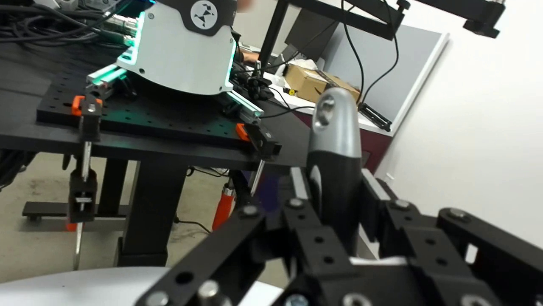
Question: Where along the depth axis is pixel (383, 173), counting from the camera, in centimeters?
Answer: 184.5cm

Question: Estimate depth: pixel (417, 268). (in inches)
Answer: 3.5in

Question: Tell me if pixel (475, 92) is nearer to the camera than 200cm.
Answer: yes

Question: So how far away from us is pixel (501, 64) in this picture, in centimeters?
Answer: 134.5cm

